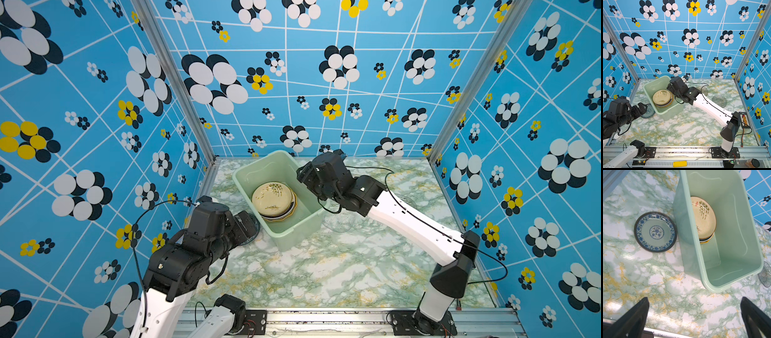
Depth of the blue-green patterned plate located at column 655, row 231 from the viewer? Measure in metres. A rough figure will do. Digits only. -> 0.37
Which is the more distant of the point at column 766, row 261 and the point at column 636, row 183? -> point at column 766, row 261
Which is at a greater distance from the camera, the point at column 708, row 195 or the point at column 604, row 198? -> point at column 708, row 195
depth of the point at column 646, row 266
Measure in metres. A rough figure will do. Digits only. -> 0.35
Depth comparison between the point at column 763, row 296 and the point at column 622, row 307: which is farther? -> point at column 763, row 296
